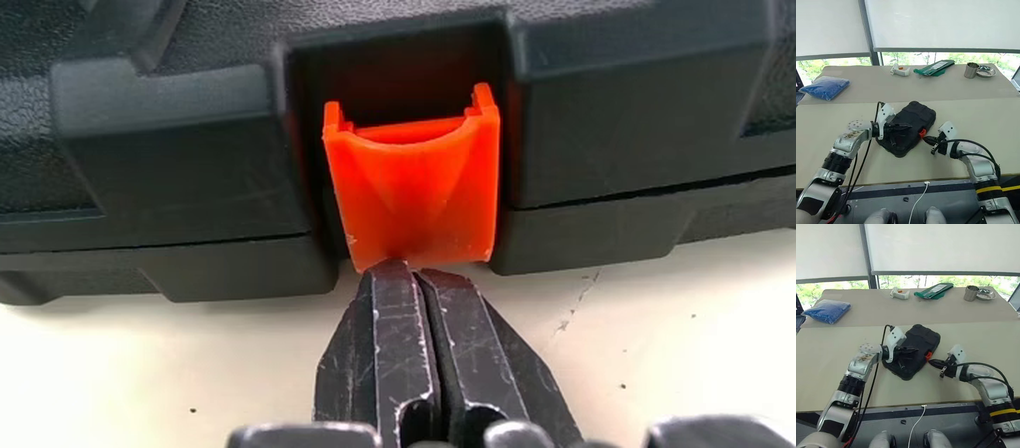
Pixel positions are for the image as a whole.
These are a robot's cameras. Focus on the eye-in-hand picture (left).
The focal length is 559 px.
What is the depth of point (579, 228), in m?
0.106
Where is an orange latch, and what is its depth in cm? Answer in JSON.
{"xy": [414, 185], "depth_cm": 8.8}
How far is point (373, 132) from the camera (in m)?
0.087
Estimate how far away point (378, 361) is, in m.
0.067
